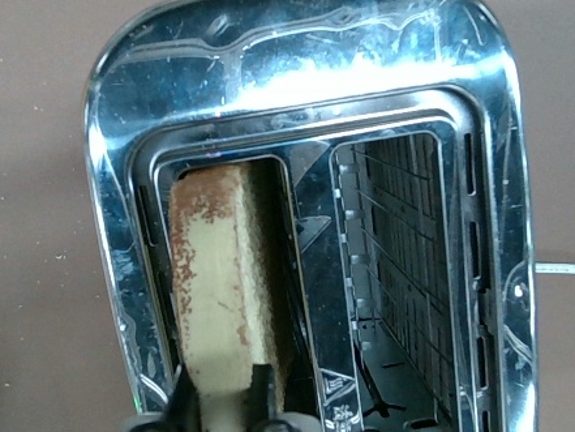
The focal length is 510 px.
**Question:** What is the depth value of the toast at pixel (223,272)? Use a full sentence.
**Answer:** The camera depth at the toast at pixel (223,272) is 15.0 cm.

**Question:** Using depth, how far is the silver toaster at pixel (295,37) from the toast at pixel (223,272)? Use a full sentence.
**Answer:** As the crow flies, the silver toaster at pixel (295,37) to the toast at pixel (223,272) is 7.5 cm.

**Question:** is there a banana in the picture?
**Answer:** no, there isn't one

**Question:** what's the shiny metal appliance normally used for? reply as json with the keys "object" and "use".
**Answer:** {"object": "toaster", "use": "browning slices of bread"}

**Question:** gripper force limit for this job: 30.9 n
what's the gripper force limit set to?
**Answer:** the gripper force limit is set to 30.9 n.

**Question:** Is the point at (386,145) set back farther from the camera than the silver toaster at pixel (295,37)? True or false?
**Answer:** true

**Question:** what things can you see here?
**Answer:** there's a shiny silver toaster with a slice of bread in one slot, dark gripper fingers at the bottom edge, and a brown surface around it.

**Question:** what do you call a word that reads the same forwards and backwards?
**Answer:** a word like that is called a palindrome.

